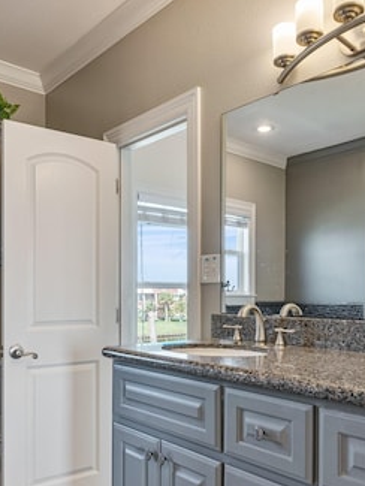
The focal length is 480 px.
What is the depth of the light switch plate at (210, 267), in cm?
209.4
